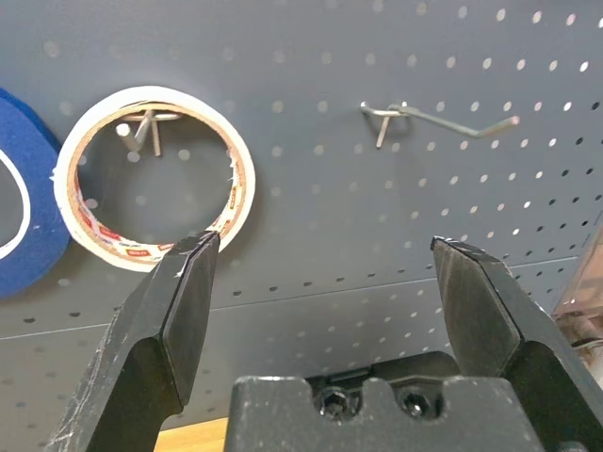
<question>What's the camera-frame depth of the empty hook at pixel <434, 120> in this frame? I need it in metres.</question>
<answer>0.22</answer>
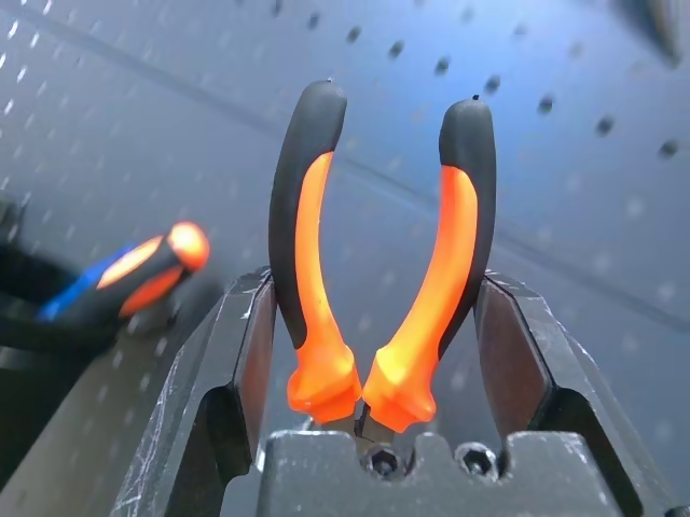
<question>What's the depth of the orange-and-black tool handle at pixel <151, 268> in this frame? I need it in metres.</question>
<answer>0.19</answer>
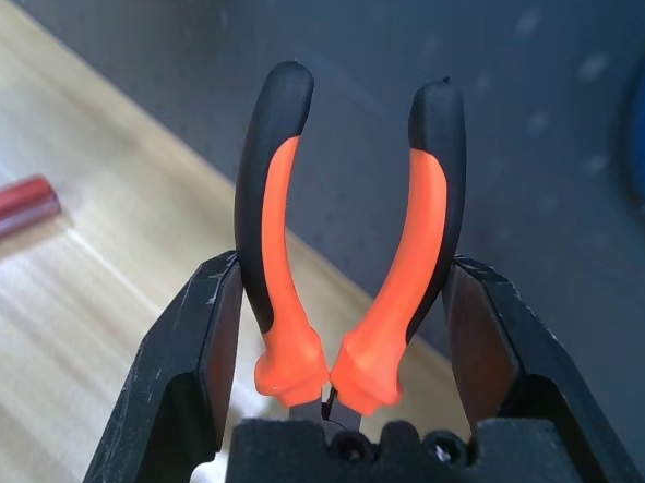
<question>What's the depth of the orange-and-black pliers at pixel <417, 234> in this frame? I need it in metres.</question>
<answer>0.11</answer>
